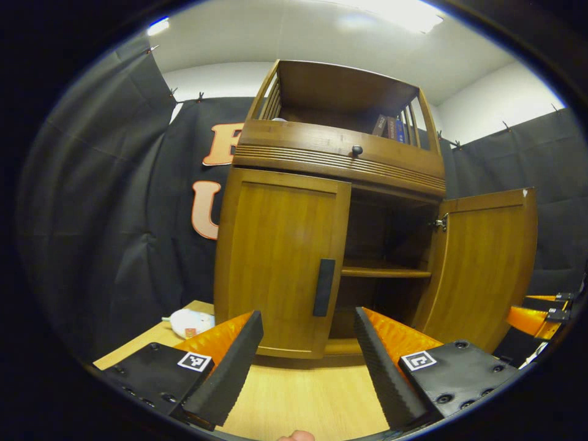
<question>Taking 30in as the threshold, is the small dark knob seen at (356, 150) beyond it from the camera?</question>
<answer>nope</answer>
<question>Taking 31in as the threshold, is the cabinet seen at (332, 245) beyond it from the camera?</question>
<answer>nope</answer>
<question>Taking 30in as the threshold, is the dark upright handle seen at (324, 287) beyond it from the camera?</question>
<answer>nope</answer>
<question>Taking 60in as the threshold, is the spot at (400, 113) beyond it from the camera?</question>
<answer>nope</answer>
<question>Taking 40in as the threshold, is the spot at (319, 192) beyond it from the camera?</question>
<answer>nope</answer>
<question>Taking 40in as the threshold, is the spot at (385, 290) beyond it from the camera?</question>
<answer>nope</answer>
